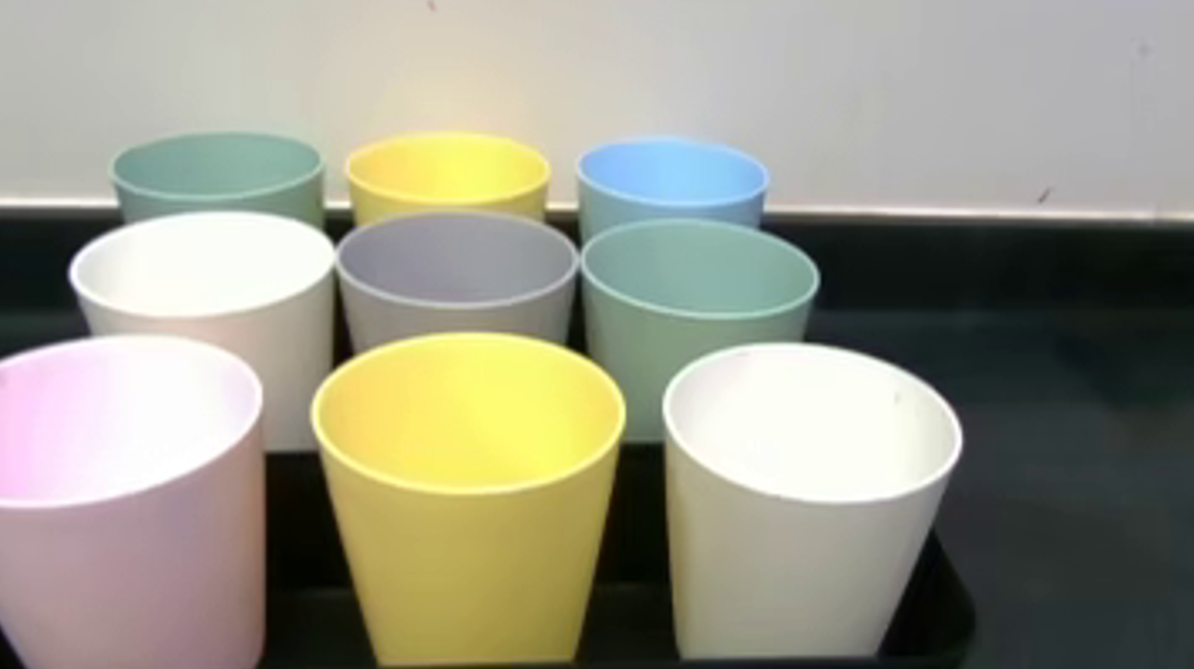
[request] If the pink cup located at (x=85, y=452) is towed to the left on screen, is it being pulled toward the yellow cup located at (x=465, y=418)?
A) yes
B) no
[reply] B) no
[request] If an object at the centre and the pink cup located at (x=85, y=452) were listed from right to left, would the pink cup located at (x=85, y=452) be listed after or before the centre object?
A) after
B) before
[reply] A) after
